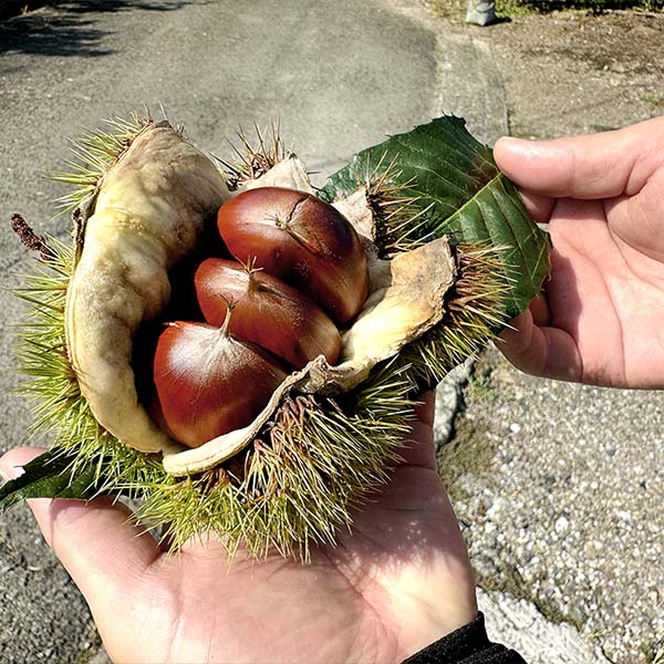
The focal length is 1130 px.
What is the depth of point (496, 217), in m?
0.309
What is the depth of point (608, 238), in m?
0.367
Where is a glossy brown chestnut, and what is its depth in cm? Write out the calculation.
Pixel: (299, 246)
Opposite edges: (231, 198), (366, 292)
Apparent size = √((366 - 231)² + (292 - 198)²) = 165 px
Actual size ≈ 3.9 cm
Depth = focal length · actual size / apparent size = 1130 · 3.9 / 165 = 26.7 cm
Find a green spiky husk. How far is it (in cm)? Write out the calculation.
Pixel: (301, 431)
Opposite edges: (32, 427), (494, 334)
Apparent size = √((494 - 32)² + (427 - 334)²) = 471 px
Actual size ≈ 10.6 cm
Depth = focal length · actual size / apparent size = 1130 · 10.6 / 471 = 25.4 cm
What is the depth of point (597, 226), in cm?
36.5
